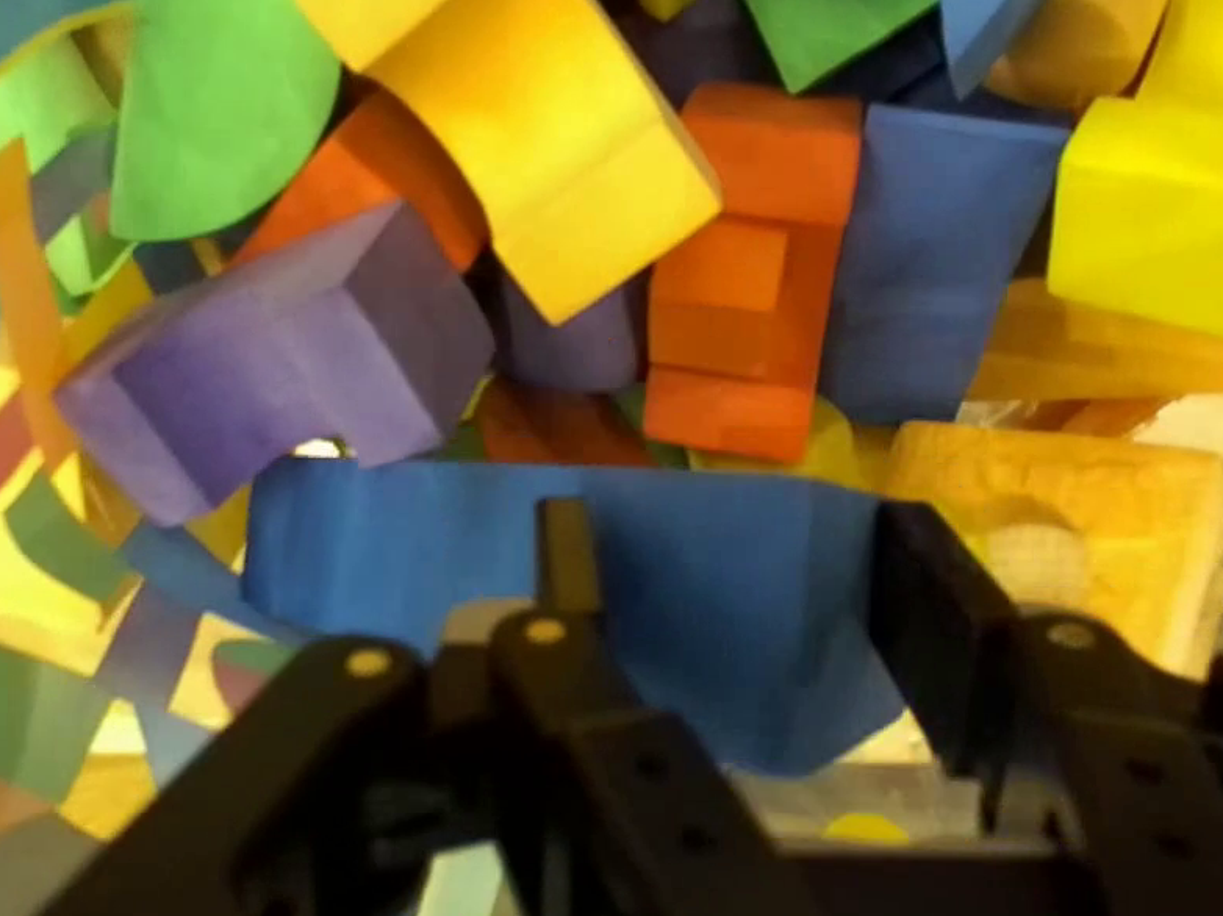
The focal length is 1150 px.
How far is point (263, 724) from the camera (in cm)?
10.6
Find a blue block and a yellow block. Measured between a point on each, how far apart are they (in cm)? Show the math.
Blue block: at (953, 194), depth ≈ 22.2 cm
Yellow block: at (1176, 186), depth ≈ 19.5 cm
Gap across the image ≈ 2.9 cm
Depth gap = 22.2 − 19.5 = 2.7 cm
Total distance = √(gap across the image² + depth gap²) = √(2.9² + 2.7²) = 4.0 cm
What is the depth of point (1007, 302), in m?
0.24
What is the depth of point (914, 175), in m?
0.22
